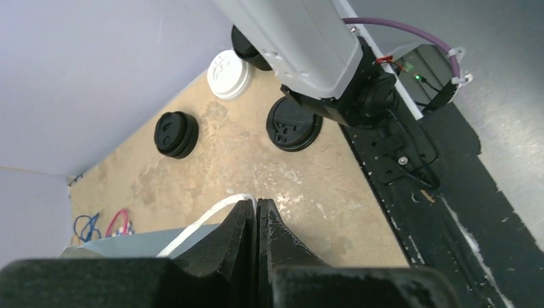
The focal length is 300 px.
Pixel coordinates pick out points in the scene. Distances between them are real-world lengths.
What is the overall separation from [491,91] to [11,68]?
0.699m

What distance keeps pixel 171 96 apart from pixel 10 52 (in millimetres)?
278

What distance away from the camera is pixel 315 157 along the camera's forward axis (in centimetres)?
41.8

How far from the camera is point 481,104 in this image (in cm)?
31.8

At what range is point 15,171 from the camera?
71.9 cm

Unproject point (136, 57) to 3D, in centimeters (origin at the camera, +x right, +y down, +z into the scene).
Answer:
(-25.5, -18.1, 55.3)

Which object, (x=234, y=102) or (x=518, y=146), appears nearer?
(x=518, y=146)

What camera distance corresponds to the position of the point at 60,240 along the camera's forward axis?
0.724 meters

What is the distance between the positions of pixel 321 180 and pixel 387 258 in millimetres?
126

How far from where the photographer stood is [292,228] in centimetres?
41.3

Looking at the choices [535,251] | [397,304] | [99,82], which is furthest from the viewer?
[99,82]

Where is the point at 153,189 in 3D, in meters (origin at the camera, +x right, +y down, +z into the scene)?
(-0.239, 0.071, 0.593)

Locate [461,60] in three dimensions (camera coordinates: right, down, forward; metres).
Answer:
(0.219, -0.107, 0.337)

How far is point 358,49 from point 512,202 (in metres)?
0.219

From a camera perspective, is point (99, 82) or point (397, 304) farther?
point (99, 82)

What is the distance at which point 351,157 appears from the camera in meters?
0.391

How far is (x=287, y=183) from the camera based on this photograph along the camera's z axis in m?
0.433

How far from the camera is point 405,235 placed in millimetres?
334

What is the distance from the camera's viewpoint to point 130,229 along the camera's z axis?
23.64 inches

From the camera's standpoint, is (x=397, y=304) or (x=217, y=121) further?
(x=217, y=121)

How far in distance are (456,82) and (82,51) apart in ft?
1.879

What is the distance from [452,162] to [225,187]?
329 millimetres

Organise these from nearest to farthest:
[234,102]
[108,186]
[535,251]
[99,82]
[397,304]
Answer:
1. [397,304]
2. [535,251]
3. [234,102]
4. [99,82]
5. [108,186]
